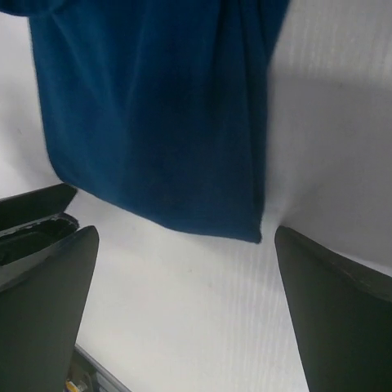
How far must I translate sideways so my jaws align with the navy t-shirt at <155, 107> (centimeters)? left by 1.3 centimeters
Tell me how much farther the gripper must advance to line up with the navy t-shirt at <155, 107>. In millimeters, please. about 43 millimeters
